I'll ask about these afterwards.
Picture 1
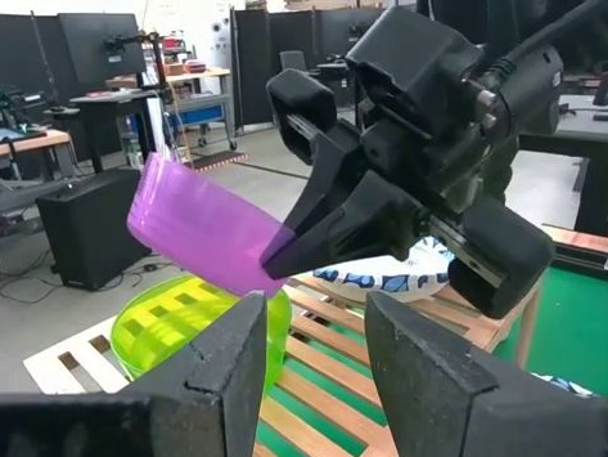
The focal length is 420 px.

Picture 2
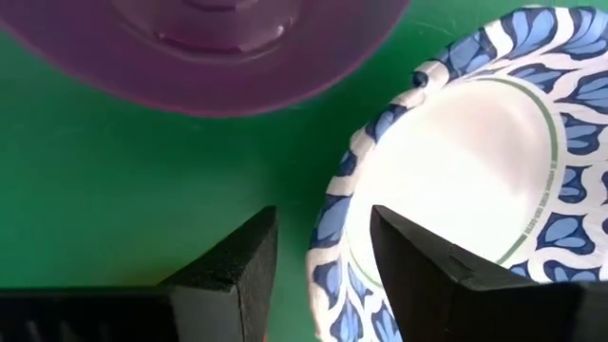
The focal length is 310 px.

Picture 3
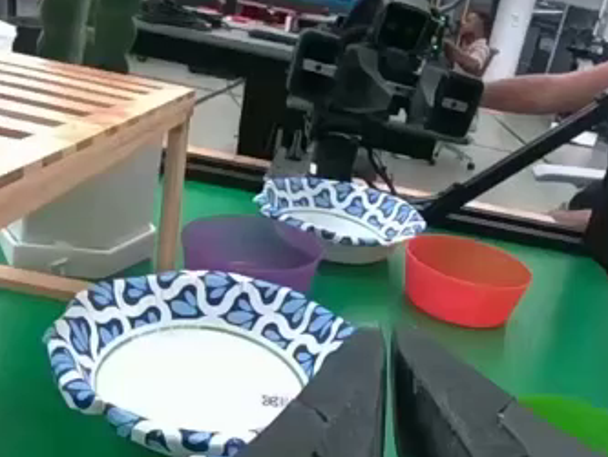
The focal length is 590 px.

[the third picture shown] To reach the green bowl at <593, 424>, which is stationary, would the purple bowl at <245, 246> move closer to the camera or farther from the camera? Closer.
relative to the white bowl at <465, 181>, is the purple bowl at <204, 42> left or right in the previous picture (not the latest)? Left.
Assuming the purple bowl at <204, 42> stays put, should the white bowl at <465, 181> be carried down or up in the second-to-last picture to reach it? Up.
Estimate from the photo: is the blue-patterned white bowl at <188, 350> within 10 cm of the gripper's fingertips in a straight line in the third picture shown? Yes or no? No.
